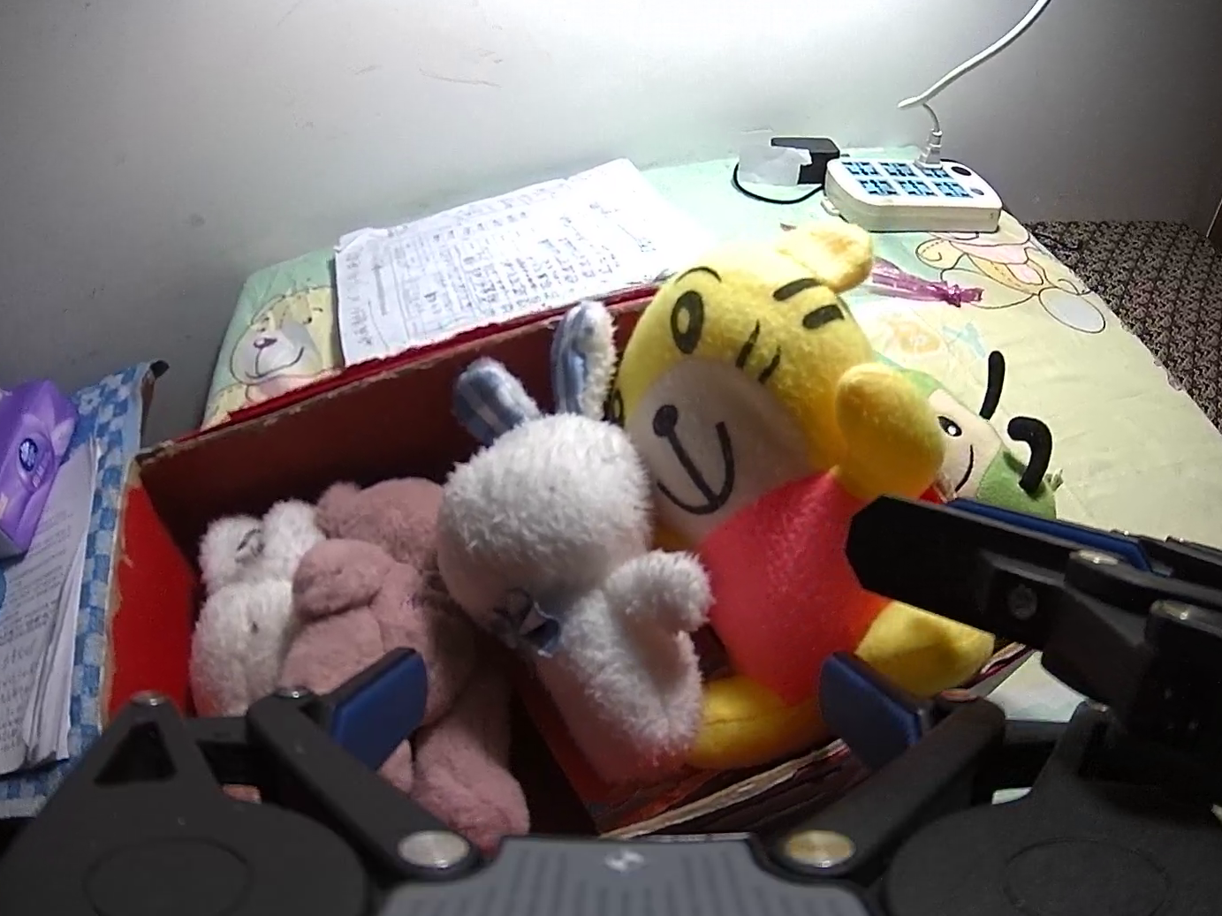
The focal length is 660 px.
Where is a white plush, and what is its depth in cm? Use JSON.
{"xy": [547, 518], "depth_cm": 19.3}
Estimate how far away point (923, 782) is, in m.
0.070
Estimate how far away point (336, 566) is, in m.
0.193
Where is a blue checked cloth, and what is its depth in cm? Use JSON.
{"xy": [110, 405], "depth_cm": 45.1}
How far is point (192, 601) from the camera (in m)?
0.237
